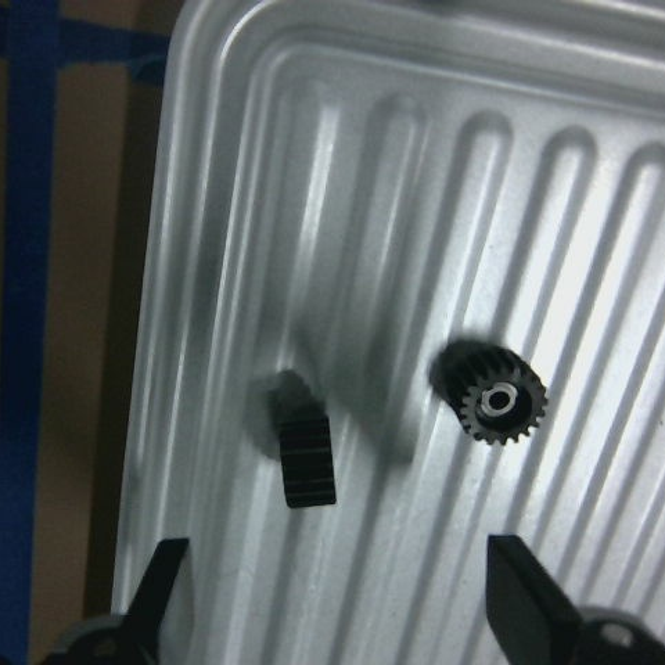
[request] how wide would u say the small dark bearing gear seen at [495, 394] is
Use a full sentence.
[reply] The small dark bearing gear seen at [495, 394] has a width of 0.8 inches.
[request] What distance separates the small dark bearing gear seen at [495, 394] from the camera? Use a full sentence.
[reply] From the viewpoint of this photo, the small dark bearing gear seen at [495, 394] is 6.1 inches away.
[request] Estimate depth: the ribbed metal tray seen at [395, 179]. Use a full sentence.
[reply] The ribbed metal tray seen at [395, 179] has a depth from the camera of 5.7 inches.
